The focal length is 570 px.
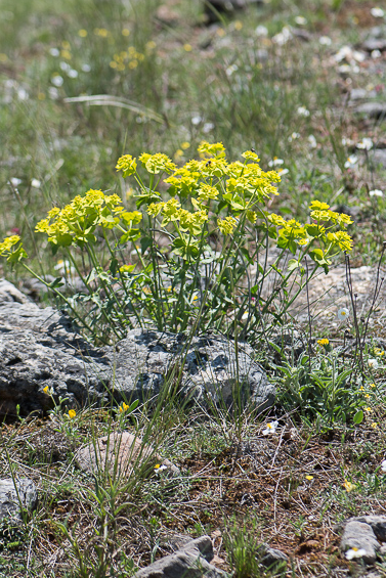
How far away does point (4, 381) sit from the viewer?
8.48ft

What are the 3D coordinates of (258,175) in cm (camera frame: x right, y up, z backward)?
(28, 48, -240)

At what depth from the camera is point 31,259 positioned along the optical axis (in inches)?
155

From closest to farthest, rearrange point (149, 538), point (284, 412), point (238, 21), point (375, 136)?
point (149, 538)
point (284, 412)
point (375, 136)
point (238, 21)

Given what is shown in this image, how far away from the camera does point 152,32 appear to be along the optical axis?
7082 mm

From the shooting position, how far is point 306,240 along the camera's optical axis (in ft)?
8.05

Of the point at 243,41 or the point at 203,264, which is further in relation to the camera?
the point at 243,41

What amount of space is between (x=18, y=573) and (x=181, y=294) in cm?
127

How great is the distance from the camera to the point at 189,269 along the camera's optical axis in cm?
288

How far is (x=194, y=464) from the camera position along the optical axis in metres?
2.38

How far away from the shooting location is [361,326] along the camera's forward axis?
2.67 m

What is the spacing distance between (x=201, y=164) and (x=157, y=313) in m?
0.72

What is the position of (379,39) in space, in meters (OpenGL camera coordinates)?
(1.90, 2.54, -5.79)

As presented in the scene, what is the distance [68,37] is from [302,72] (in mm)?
3493

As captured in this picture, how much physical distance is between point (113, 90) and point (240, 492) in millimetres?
4616

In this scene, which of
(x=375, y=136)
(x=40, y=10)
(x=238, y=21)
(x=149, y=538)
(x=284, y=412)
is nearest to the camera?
(x=149, y=538)

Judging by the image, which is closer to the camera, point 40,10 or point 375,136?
point 375,136

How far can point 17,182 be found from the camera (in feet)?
14.6

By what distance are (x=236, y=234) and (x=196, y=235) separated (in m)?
0.19

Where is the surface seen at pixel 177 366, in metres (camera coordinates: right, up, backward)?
(-0.07, -0.33, -2.45)

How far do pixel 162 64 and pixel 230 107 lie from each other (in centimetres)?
164

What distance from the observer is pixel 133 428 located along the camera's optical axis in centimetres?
246

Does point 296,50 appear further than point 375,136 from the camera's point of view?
Yes
